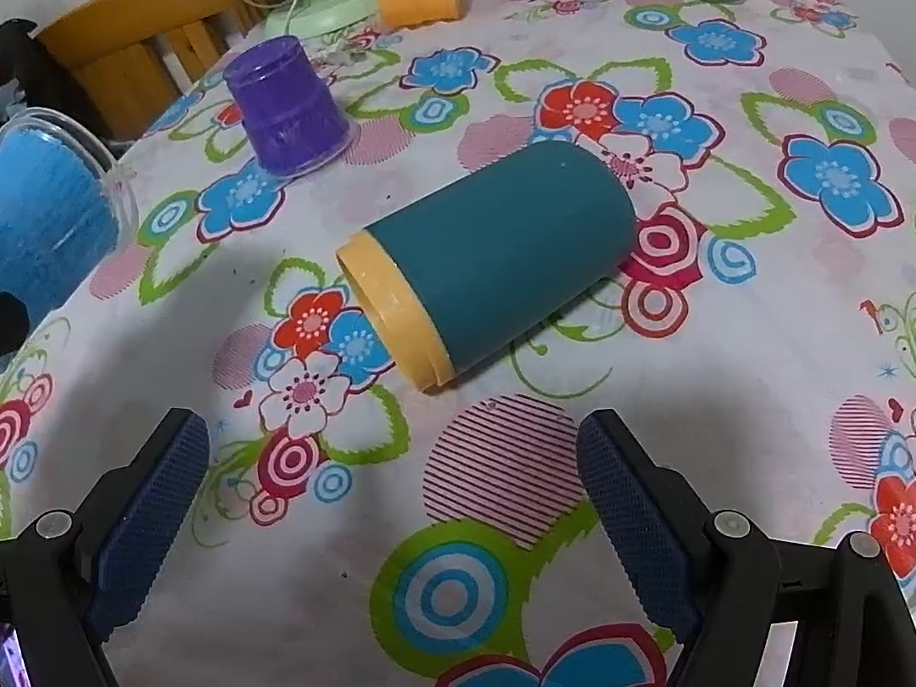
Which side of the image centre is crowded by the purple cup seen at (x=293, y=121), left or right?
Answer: left
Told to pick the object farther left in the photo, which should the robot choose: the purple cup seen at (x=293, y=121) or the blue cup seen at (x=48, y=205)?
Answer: the blue cup
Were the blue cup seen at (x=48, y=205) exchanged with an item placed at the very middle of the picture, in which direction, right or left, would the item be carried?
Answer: left
